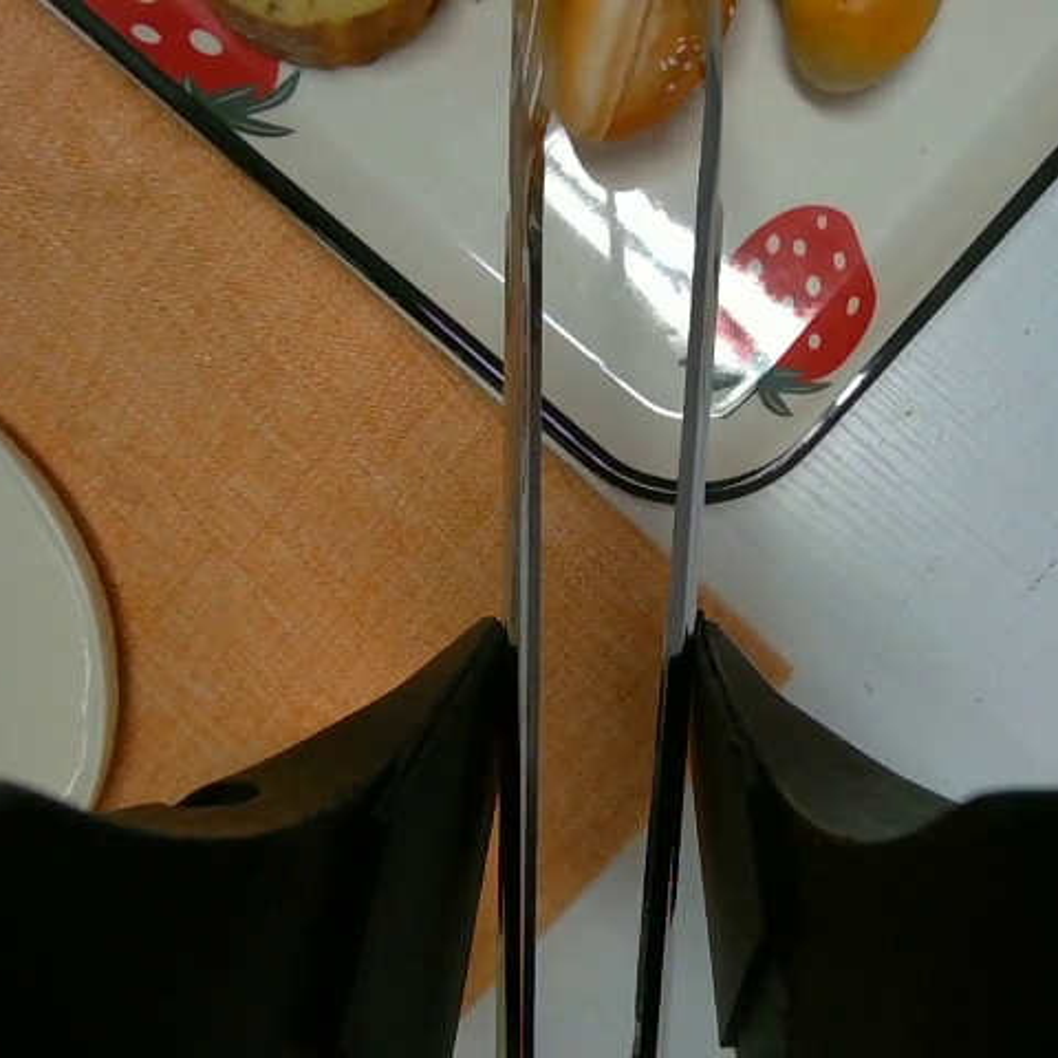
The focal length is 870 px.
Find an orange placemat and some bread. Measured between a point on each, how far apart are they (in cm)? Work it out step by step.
Orange placemat: pixel (274, 463), depth ≈ 26.0 cm
Bread: pixel (627, 54), depth ≈ 20.7 cm
Gap across the image ≈ 14.2 cm
Depth gap = 26.0 − 20.7 = 5.3 cm
Distance = √(gap across the image² + depth gap²) = √(14.2² + 5.3²) = 15.2 cm
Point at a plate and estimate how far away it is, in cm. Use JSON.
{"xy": [20, 618], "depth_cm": 27.0}
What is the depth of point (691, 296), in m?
0.25
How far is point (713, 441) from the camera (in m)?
0.25
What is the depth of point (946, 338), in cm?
25.1
